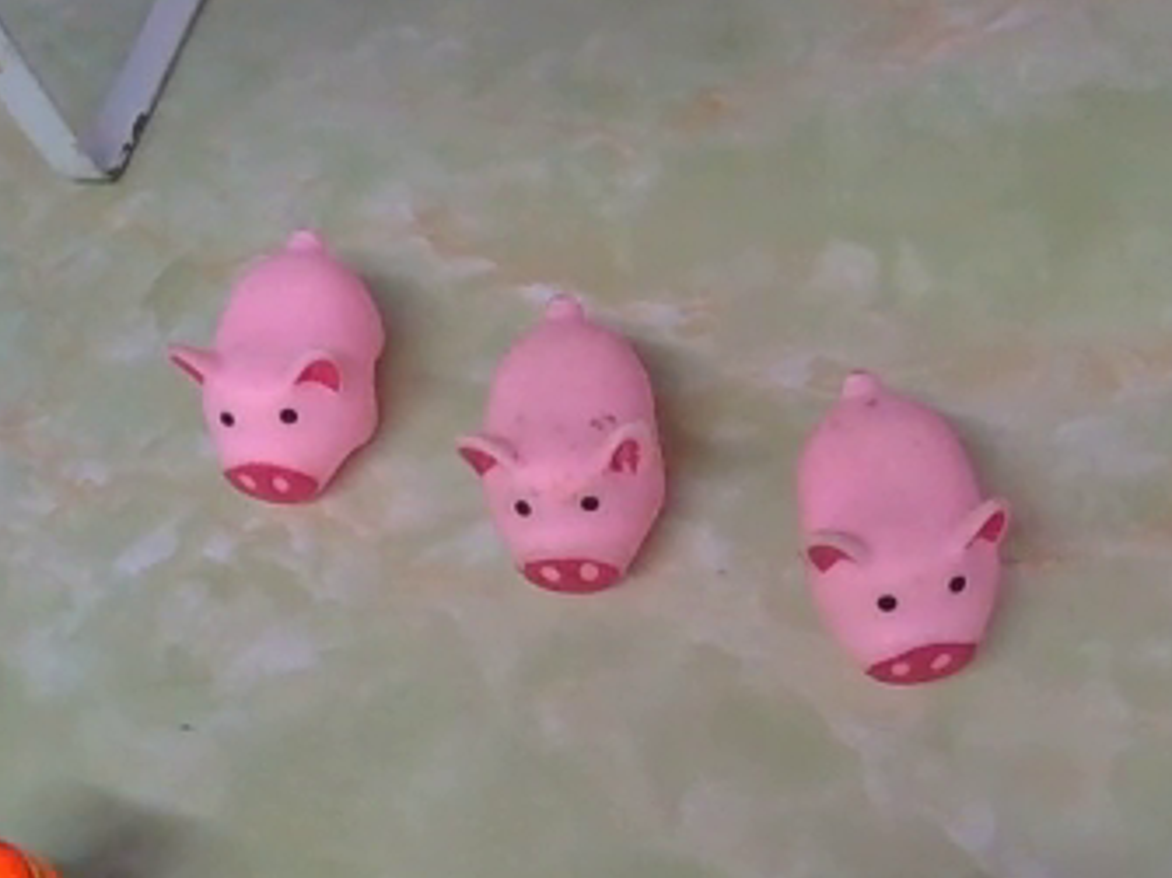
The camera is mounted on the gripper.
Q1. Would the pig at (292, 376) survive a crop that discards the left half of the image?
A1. no

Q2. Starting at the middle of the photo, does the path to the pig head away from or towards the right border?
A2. away from

